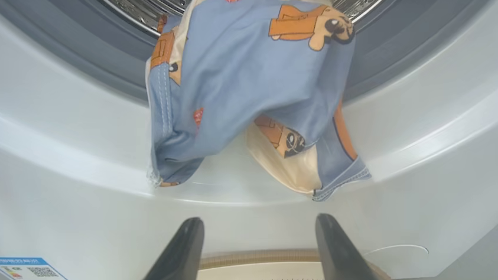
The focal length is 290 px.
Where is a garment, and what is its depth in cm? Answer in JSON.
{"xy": [246, 74], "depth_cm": 14.6}
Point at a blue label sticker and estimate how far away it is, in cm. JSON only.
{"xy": [30, 272], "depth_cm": 31.4}
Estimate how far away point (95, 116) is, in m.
0.20
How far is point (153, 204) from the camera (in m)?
0.24
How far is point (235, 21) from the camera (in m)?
0.15
